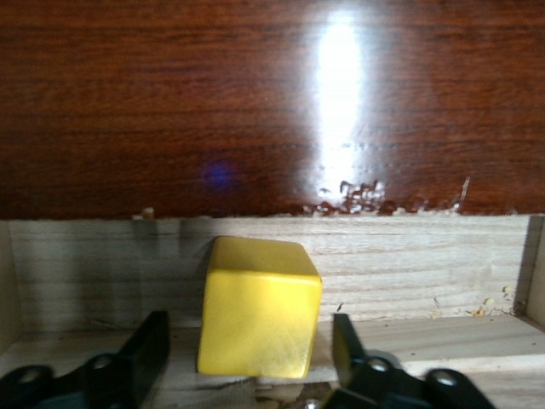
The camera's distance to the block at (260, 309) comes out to 13.8 cm.
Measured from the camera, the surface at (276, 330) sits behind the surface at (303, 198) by 4.8 cm.
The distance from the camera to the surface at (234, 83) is 8.6 cm.
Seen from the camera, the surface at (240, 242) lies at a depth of 17.3 cm.
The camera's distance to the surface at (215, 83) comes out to 8.5 cm.
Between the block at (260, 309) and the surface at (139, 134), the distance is 8.7 cm.
